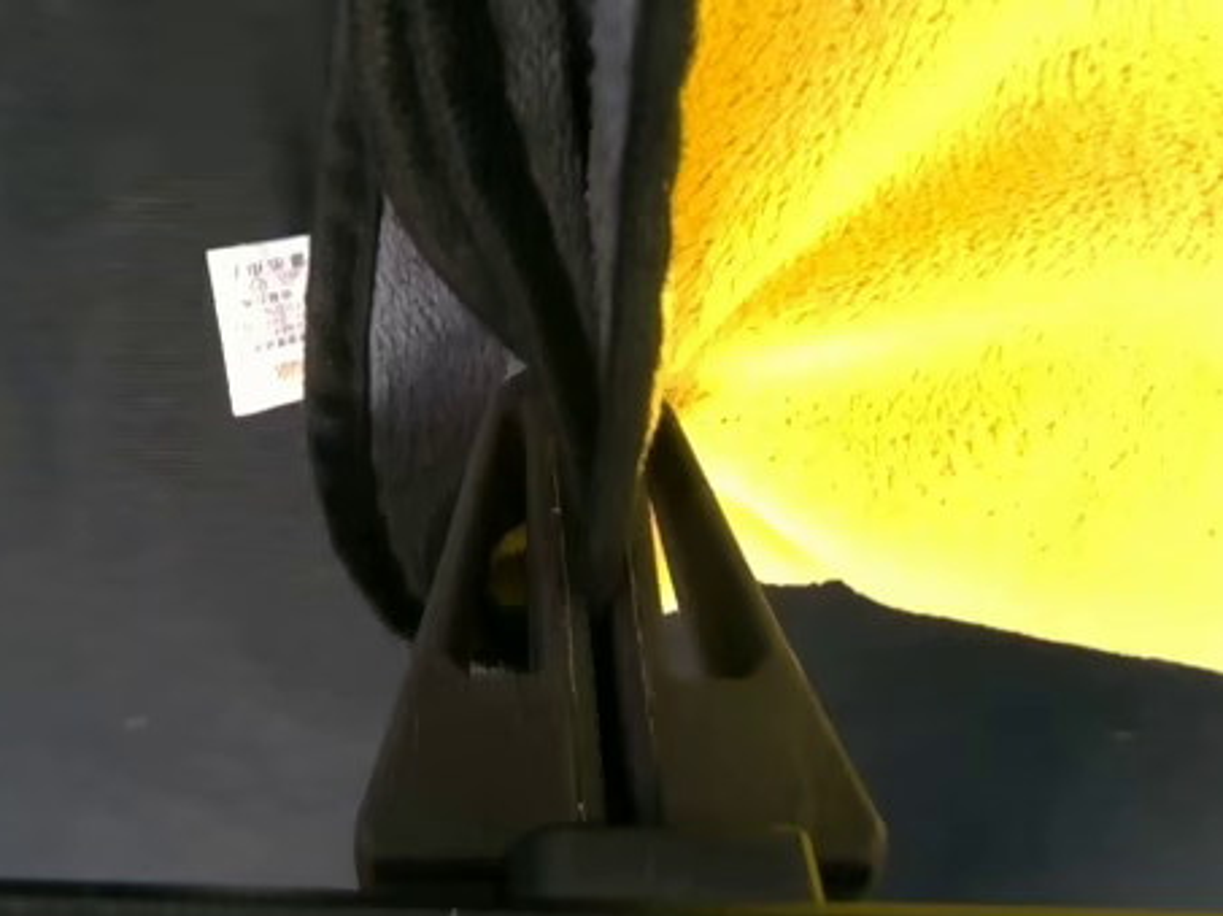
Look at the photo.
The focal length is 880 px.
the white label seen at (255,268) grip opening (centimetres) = 1.5
